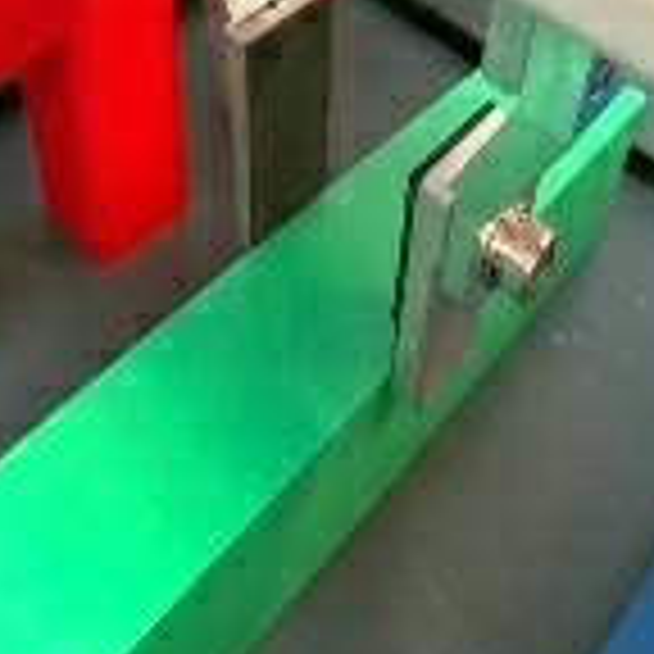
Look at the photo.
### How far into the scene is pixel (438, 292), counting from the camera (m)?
0.136

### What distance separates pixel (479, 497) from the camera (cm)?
16.8

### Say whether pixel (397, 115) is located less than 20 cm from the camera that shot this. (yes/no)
No

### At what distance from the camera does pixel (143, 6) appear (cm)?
17.6

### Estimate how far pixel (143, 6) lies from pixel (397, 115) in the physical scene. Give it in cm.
10.1

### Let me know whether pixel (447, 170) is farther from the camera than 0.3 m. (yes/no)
No

